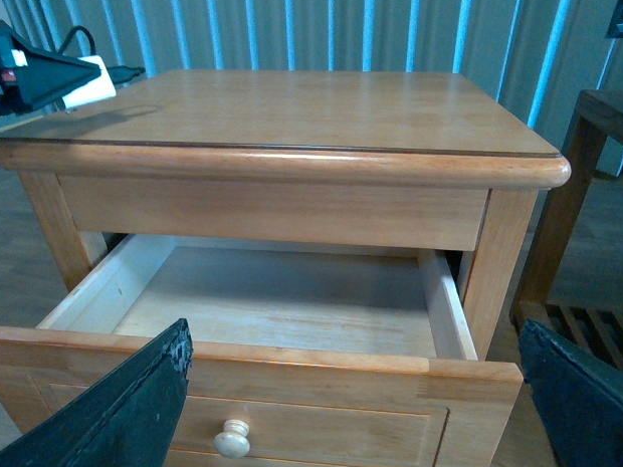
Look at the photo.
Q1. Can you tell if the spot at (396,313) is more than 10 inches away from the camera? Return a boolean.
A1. true

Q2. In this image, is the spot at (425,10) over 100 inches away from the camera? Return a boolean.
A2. false

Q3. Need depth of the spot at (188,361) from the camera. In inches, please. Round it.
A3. 4 inches

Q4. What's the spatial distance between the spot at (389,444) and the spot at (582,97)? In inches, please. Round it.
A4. 24 inches

